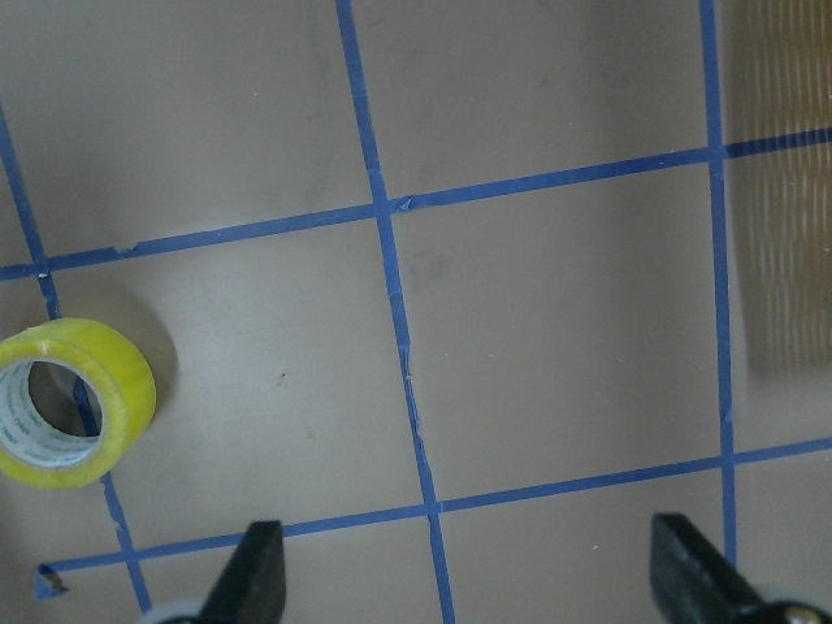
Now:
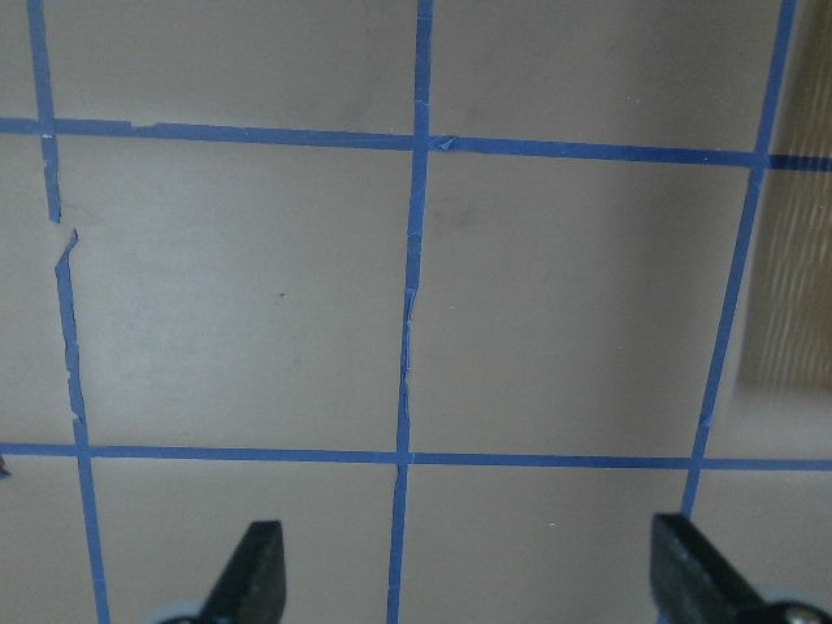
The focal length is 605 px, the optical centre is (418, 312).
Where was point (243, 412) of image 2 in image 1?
[270, 493]
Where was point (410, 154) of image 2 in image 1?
[374, 220]
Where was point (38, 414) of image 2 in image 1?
[83, 529]
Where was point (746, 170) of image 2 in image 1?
[705, 165]
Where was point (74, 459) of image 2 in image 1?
[124, 565]
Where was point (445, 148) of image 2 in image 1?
[405, 209]
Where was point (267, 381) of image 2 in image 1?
[286, 459]
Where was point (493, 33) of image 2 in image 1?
[426, 93]
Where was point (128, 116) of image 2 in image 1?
[110, 242]
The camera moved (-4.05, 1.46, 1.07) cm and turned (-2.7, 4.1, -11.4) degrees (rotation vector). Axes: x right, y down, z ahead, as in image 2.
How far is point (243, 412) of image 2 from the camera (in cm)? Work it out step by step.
Same point in image 1: (270, 493)
Lens distortion: small
Without the rotation = (270, 493) rotated by (2.7, -4.1, 11.4) degrees = (195, 429)
Disparity in x = 195 - 243 = -48 px
Pixels from centre = 195 - 418 = -223 px
Depth = (focal length * move right - pixels from centre * move ahead) / disparity = (605 * (-4.05) - (-223) * 1.07) / (-48) = (-2450.25 - (-238.61)) / (-48) = -2211.64 / (-48) = 46.1 cm
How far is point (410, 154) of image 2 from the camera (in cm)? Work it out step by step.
Same point in image 1: (374, 220)
Lens distortion: small
Without the rotation = (374, 220) rotated by (2.7, -4.1, 11.4) degrees = (352, 179)
Disparity in x = 352 - 410 = -58 px
Pixels from centre = 352 - 418 = -66 px
Depth = (focal length * move right - pixels from centre * move ahead) / disparity = (605 * (-4.05) - (-66) * 1.07) / (-58) = (-2450.25 - (-70.62)) / (-58) = -2379.63 / (-58) = 41.0 cm
